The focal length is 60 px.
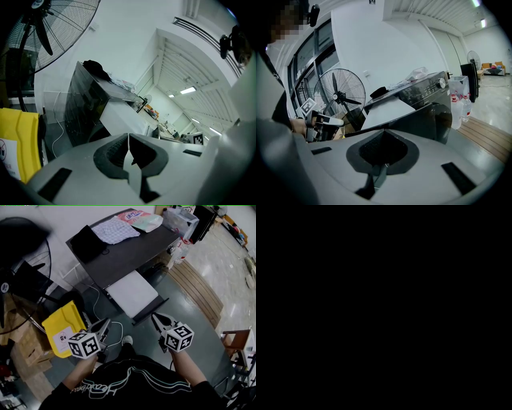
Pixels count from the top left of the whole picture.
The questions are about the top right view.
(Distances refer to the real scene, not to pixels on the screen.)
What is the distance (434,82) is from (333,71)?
1108 millimetres

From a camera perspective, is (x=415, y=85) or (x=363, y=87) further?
(x=363, y=87)

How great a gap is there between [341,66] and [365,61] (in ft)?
1.554

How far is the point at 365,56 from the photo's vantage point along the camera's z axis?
0.920 m

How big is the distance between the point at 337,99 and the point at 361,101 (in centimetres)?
32.7

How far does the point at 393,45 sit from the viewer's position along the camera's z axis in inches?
36.23

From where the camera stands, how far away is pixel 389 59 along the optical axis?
38.25 inches

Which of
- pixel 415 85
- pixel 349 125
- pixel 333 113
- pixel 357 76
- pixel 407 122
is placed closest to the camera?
pixel 407 122

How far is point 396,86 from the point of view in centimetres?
49.0

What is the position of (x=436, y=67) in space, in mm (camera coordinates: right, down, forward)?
(1252, -824, 1085)

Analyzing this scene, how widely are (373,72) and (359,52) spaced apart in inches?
19.25

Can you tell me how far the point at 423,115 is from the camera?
110 mm

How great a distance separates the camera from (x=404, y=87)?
1.154 ft

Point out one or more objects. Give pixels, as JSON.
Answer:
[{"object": "white slab", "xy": [384, 110]}]

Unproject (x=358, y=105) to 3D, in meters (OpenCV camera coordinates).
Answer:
(-0.364, 0.070, 0.816)

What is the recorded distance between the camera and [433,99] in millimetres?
303

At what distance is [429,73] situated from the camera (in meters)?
0.451
